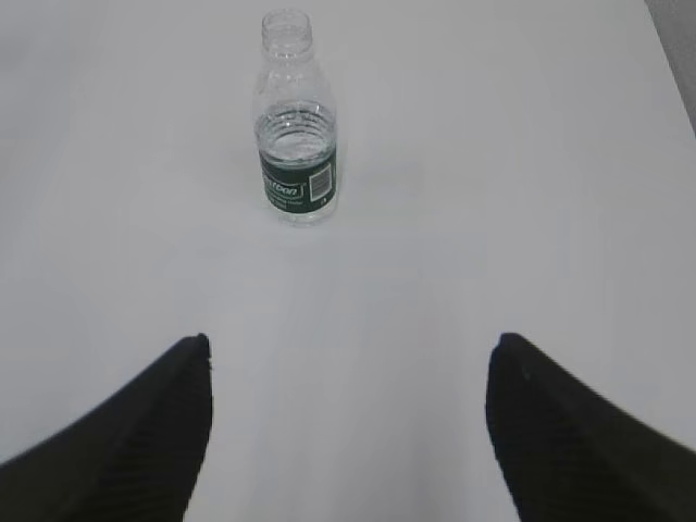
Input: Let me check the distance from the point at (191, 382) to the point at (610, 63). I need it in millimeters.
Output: 581 mm
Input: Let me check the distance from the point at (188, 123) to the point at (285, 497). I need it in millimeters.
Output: 337 mm
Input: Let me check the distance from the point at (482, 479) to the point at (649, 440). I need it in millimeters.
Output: 288 mm
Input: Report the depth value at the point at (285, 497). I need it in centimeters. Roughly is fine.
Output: 33 cm
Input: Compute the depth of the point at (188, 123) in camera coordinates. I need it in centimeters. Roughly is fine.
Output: 50 cm
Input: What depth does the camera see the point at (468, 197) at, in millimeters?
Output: 460 mm
